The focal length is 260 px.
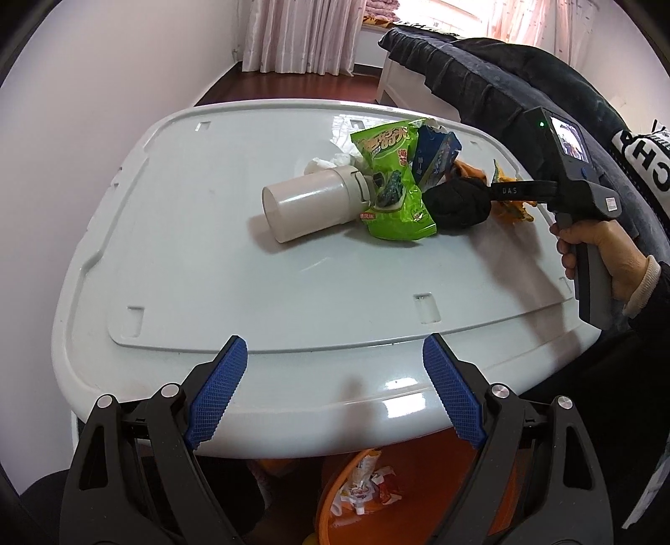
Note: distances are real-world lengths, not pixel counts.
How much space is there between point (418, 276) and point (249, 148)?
23.6 centimetres

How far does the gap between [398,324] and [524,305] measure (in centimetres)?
14.5

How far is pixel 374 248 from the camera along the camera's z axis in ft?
0.701

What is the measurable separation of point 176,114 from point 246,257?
1.073 feet

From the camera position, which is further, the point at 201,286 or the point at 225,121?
the point at 225,121

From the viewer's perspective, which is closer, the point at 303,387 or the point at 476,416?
the point at 476,416

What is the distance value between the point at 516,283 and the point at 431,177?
0.140 meters

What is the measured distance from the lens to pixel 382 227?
0.673ft

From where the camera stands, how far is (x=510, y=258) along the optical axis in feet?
0.777

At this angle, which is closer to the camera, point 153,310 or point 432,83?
point 153,310

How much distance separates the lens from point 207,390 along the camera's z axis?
0.244 ft

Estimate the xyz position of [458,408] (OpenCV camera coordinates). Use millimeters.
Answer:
(42, 47, 74)

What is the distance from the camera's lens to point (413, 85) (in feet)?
2.775

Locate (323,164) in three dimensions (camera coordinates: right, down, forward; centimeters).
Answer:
(-1.3, -10.0, 22.3)

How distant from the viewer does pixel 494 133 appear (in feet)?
1.420

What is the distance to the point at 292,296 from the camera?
0.179 meters

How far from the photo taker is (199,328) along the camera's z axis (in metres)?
0.154
